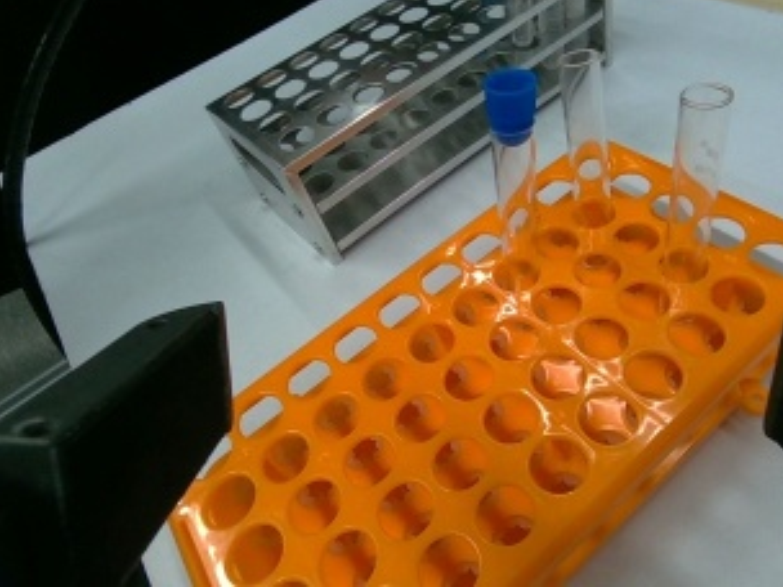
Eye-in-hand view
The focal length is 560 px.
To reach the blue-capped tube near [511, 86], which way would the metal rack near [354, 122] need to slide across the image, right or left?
right
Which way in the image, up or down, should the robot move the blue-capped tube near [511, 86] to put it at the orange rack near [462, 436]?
down
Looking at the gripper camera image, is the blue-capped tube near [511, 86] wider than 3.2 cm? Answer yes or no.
no
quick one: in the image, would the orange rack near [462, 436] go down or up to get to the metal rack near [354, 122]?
up
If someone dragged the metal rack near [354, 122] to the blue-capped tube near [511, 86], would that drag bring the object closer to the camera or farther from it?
closer
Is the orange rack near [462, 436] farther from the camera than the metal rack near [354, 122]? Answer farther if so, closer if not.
closer
